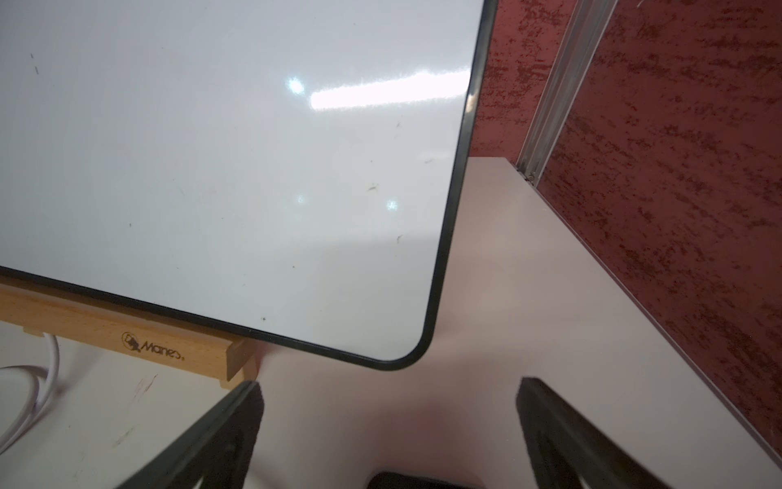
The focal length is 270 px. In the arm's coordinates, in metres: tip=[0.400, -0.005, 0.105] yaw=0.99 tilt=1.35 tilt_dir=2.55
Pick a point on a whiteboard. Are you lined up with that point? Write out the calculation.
Whiteboard: at (234, 146)
Going straight down, the gripper lands at: (382, 472)
Gap right in the picture: about -0.076 m
Gap up in the picture: about 0.088 m
Picture right, in the arm's axes = (cos(yaw), sin(yaw)) = (cos(0.99), sin(0.99)) = (0.549, 0.836)
Picture up, in the arm's axes = (-sin(yaw), cos(yaw)) = (-0.836, 0.549)
Move = gap right * picture right + gap up * picture up = -0.076 * (0.549, 0.836) + 0.088 * (-0.836, 0.549) = (-0.115, -0.015) m
Goal = tip + move = (0.400, -0.005) + (-0.115, -0.015) = (0.285, -0.020) m
Length of the move = sqrt((-0.115)^2 + (-0.015)^2) = 0.116 m
Lined up (within 0.02 m)? 0.116 >= 0.02, so no
